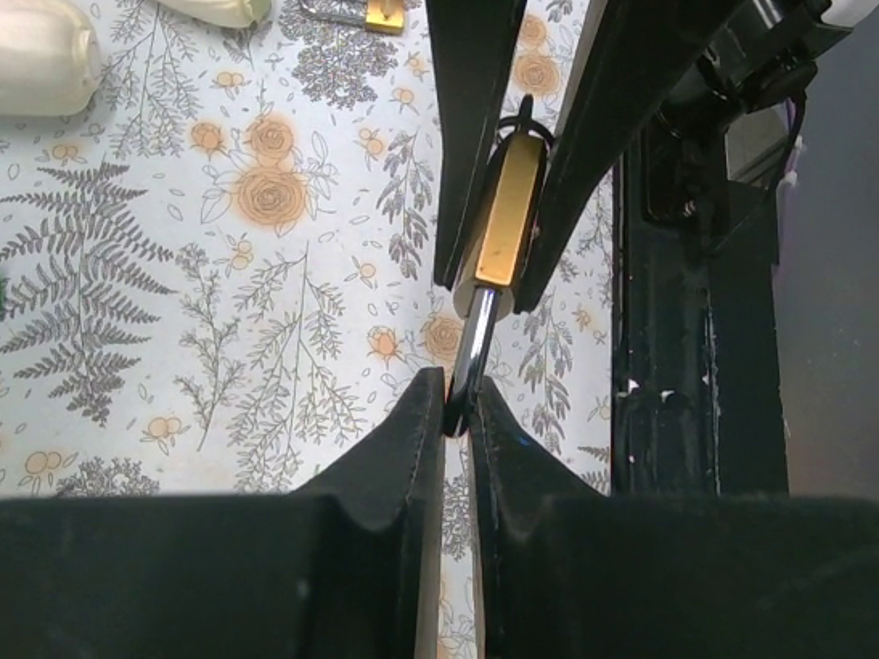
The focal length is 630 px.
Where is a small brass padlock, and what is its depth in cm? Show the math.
Location: (384, 7)
Edge pixels: (299, 0), (404, 15)
Apparent span = sqrt((404 - 299)^2 + (15 - 0)^2) = 106 px
Actual span ≈ 7.5 cm
Depth = focal length * actual span / apparent span = 630 * 7.5 / 106 = 44.6 cm
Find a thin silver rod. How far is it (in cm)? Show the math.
Location: (478, 335)
Edge pixels: (452, 437), (489, 289)
Apparent span = sqrt((489 - 452)^2 + (437 - 289)^2) = 153 px
Actual span ≈ 3.1 cm
Depth = focal length * actual span / apparent span = 630 * 3.1 / 153 = 12.8 cm
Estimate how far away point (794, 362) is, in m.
0.458
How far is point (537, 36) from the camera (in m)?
0.487
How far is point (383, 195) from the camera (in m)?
0.415
